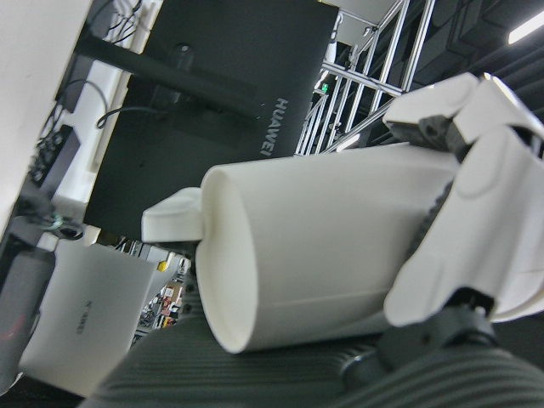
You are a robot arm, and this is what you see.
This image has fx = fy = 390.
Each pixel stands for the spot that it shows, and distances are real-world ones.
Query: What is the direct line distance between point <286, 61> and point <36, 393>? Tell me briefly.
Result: Just about 90 centimetres.
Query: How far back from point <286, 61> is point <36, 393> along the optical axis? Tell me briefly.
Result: By about 16 centimetres.
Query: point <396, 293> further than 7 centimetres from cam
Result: yep
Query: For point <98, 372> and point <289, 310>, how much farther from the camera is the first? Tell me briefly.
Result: Estimated 77 centimetres.
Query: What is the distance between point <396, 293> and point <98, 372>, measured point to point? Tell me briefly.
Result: 94 centimetres
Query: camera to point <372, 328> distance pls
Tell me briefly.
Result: Maybe 12 centimetres.
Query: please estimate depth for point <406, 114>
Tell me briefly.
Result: Maybe 13 centimetres.
